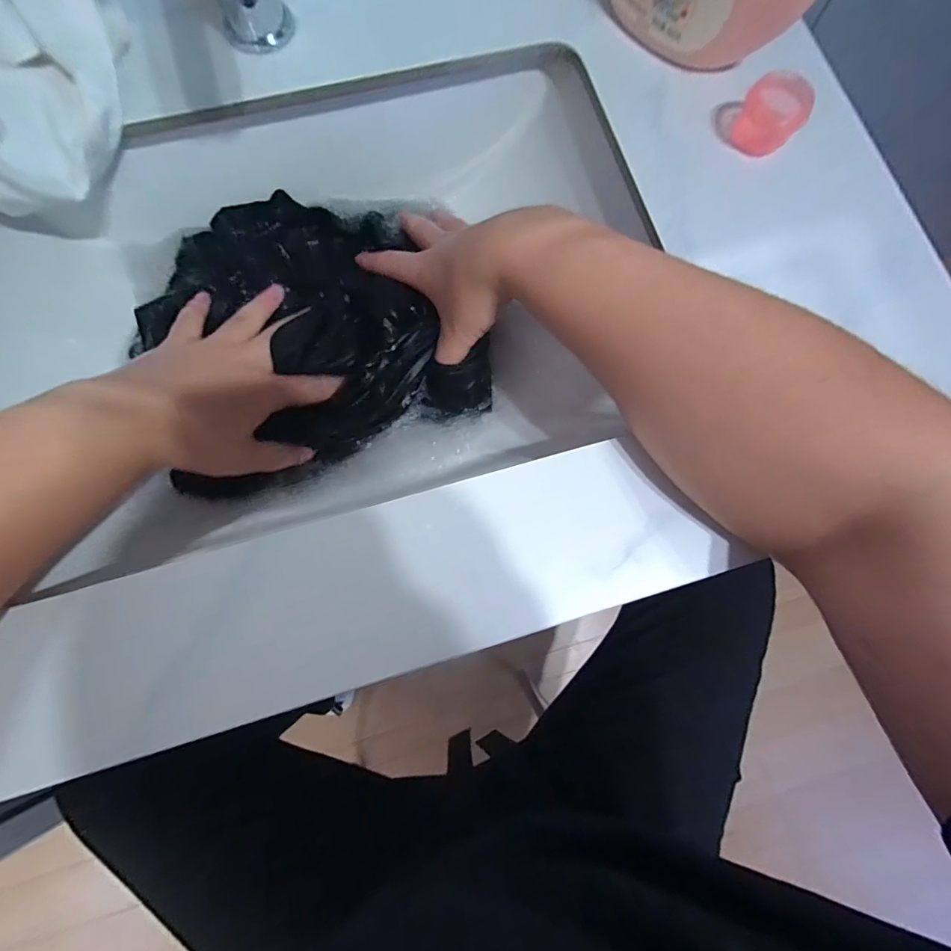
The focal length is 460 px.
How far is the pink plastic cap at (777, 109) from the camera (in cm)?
31.1
